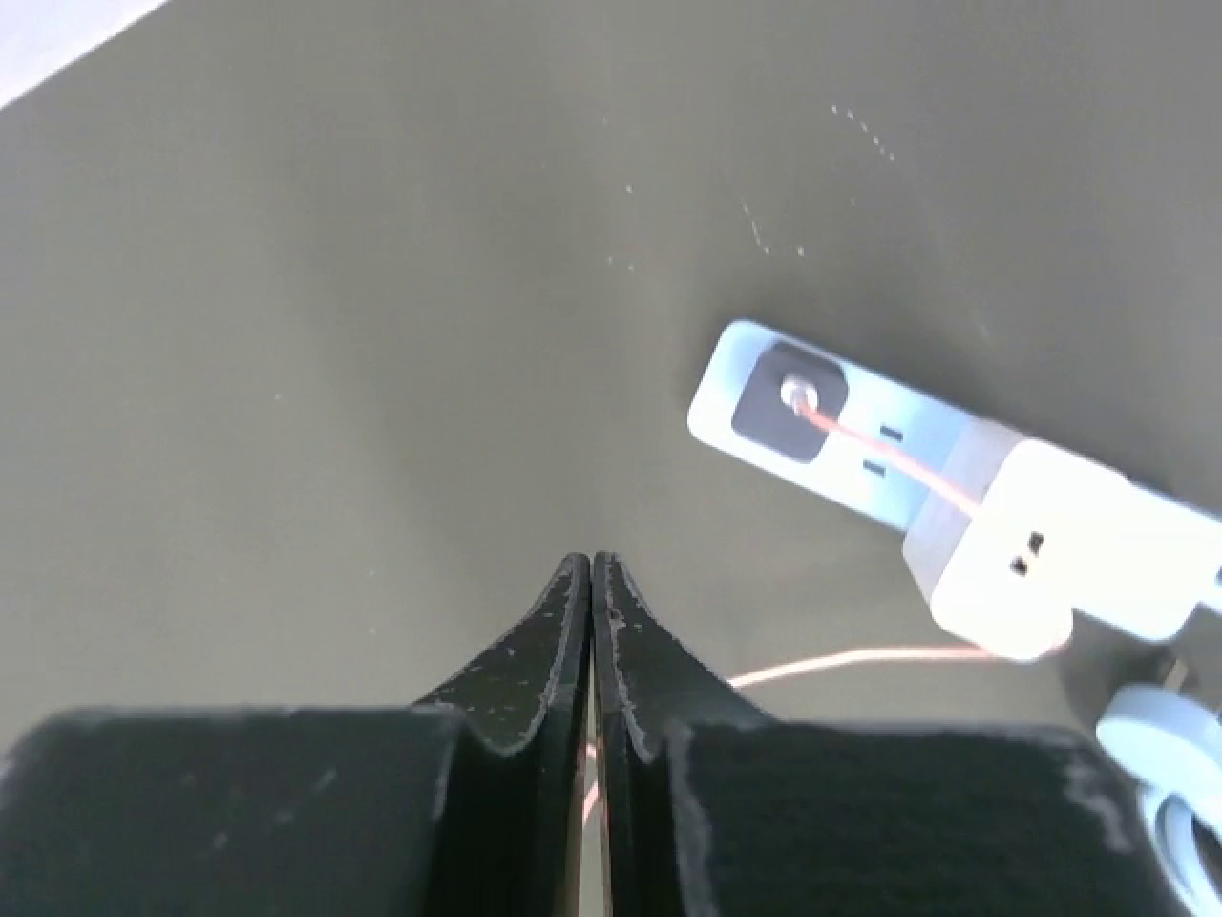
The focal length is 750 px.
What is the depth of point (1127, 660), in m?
0.270
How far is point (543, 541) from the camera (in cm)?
31.4
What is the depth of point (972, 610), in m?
0.202
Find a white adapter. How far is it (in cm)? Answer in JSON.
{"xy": [1062, 535], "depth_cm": 19.5}
